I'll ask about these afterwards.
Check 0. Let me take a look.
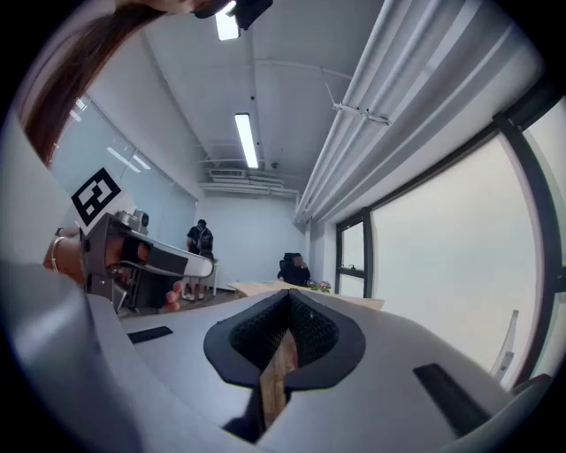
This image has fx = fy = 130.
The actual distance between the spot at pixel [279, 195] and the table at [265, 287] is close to 2.56 meters.
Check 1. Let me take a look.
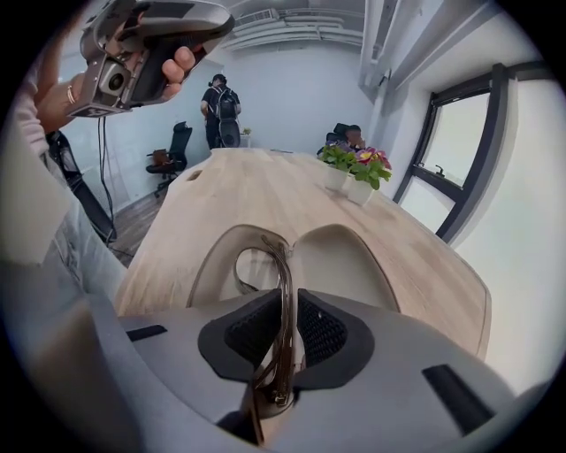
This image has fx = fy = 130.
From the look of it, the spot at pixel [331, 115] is 1.86 meters from the camera.
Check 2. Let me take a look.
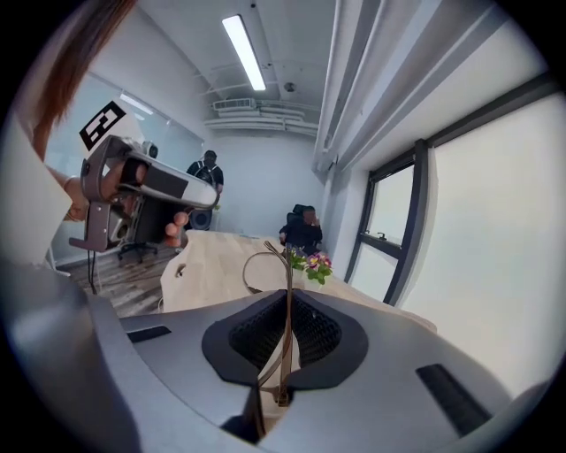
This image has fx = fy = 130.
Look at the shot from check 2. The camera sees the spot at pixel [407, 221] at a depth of 0.79 meters.
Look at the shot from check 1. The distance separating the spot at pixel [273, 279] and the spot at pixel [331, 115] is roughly 2.71 meters.
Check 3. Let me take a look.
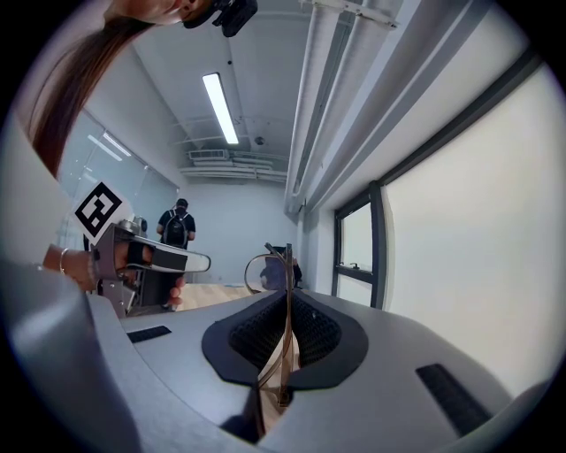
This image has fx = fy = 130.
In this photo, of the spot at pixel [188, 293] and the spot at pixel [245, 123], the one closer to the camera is the spot at pixel [188, 293].
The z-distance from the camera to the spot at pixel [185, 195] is 2.99 meters.
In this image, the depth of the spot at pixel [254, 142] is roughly 2.59 meters.
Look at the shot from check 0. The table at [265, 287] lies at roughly 1.32 meters from the camera.
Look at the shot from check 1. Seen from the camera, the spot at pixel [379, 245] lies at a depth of 0.21 meters.
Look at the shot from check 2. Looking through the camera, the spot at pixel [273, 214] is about 2.84 meters away.
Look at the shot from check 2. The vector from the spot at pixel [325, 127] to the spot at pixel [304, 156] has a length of 1.51 meters.
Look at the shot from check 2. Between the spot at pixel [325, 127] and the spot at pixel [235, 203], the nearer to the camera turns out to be the spot at pixel [325, 127].
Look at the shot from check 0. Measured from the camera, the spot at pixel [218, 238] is 3.36 meters away.
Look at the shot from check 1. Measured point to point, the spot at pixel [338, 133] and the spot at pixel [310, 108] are 0.84 meters apart.
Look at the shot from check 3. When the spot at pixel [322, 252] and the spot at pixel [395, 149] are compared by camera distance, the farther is the spot at pixel [322, 252].
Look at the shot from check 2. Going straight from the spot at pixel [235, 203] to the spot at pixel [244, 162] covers 0.96 meters.
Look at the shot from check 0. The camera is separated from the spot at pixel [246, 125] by 1.63 meters.
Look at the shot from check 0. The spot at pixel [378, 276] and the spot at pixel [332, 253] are 1.08 meters apart.
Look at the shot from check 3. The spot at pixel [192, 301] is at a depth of 0.63 meters.
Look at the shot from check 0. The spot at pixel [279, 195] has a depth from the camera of 3.43 meters.
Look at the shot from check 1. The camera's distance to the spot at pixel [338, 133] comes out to 1.66 meters.
